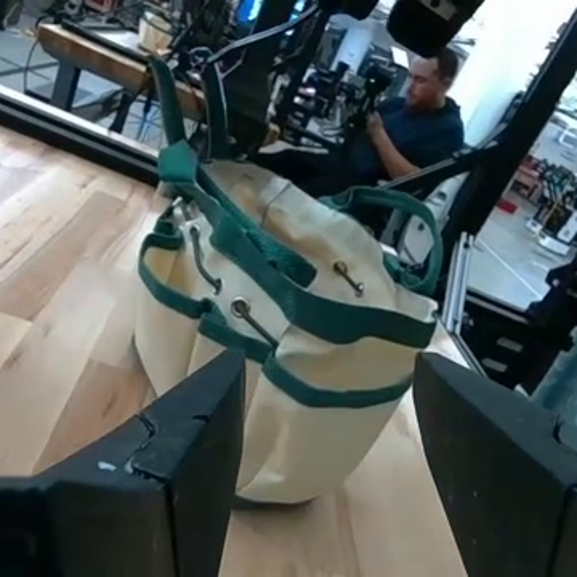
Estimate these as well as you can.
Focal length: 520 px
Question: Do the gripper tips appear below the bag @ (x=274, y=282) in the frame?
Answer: Yes.

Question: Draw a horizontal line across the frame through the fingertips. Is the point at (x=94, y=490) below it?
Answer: Yes.

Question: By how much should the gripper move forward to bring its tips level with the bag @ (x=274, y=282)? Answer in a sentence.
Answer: To be level with the bag @ (x=274, y=282), the gripper must still advance 13 cm.

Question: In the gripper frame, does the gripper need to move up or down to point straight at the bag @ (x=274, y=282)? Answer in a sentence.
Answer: For pointing at the bag @ (x=274, y=282), the required vertical shift in the gripper's frame is down.

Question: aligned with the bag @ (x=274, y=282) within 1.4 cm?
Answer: no

